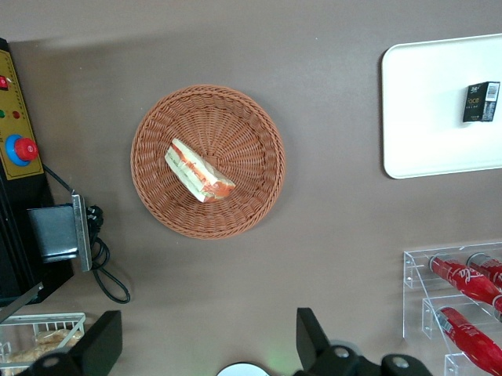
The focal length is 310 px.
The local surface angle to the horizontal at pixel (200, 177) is 41°.
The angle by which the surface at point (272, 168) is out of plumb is 33°.
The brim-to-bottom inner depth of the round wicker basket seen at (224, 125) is 4 cm.
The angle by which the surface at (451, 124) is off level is 1°.
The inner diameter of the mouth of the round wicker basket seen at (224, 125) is 28 cm.
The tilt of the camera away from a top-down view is 11°.
